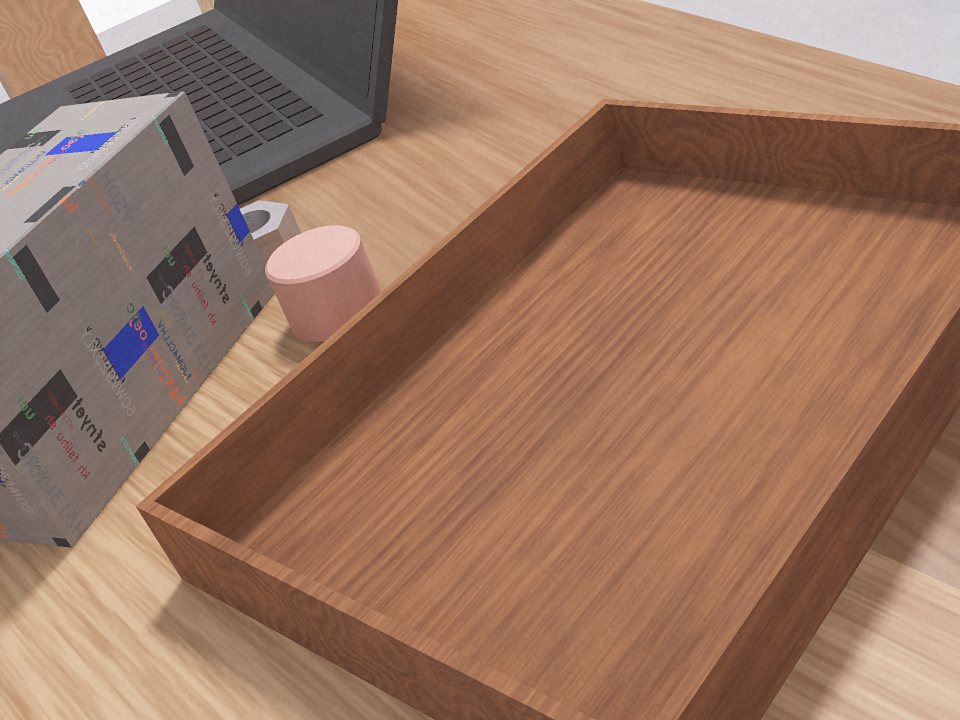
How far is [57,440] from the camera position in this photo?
1.374 feet

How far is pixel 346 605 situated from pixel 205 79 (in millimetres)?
538

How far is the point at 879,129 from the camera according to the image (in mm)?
433

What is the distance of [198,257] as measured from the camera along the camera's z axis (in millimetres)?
487

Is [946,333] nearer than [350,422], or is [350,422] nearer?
[946,333]

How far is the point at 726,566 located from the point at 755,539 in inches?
0.50

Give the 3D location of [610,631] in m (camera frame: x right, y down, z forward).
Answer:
(0.036, 0.075, 0.322)

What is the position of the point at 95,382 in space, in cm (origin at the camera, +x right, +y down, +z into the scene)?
(-14.4, 0.8, 43.5)

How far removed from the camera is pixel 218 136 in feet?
2.226

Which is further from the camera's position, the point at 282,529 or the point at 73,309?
the point at 73,309

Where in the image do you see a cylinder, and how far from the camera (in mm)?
(322, 280), 471 mm

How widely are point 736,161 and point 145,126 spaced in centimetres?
24.1

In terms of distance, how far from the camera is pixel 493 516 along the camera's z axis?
0.372 m

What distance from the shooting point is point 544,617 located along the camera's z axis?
1.091 feet

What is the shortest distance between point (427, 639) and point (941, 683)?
127 millimetres

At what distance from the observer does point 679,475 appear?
14.27 inches

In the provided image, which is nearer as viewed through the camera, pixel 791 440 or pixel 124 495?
pixel 791 440

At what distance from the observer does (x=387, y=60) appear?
625 mm
